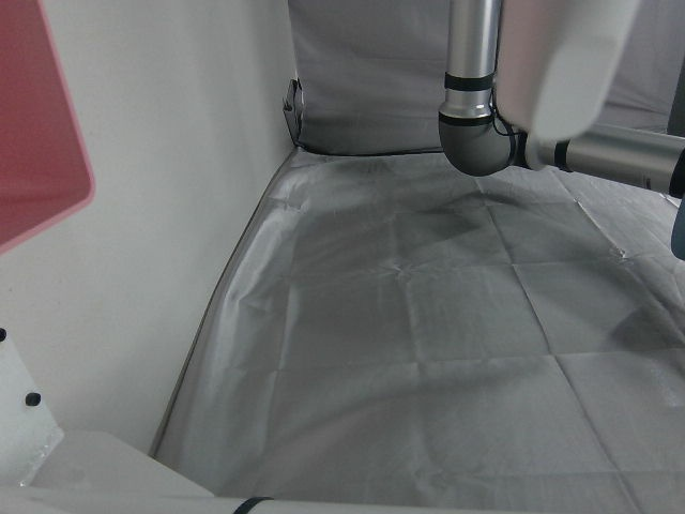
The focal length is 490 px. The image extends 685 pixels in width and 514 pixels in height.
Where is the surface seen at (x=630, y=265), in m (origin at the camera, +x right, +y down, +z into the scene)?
(0.457, 0.013, 0.787)

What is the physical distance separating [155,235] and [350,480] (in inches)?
13.46

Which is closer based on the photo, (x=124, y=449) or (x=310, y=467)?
(x=124, y=449)

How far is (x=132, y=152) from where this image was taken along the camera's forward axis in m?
0.518

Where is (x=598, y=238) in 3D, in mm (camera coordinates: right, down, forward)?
(439, -32, 852)

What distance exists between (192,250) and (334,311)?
0.218 meters

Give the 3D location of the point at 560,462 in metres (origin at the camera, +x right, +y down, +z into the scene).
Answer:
(0.223, 0.212, 0.509)

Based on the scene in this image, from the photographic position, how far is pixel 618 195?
97.2cm

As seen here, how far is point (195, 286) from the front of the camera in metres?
0.666

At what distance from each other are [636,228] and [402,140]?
0.609 metres

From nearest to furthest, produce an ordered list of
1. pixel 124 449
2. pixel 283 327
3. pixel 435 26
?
pixel 124 449 → pixel 283 327 → pixel 435 26

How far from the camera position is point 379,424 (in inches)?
21.98

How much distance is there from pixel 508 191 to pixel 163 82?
0.704 m

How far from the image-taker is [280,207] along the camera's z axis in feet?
3.152

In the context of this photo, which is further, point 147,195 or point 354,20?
point 354,20

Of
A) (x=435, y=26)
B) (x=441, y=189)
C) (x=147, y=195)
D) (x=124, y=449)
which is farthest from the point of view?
(x=435, y=26)

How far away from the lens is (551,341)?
653mm

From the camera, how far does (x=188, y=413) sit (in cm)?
57.6

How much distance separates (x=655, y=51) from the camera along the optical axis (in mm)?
1153

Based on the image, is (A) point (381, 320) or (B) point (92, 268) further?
(A) point (381, 320)

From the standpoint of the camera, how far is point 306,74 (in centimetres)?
127.9

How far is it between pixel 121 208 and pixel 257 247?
0.350 metres

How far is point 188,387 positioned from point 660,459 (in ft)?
1.727
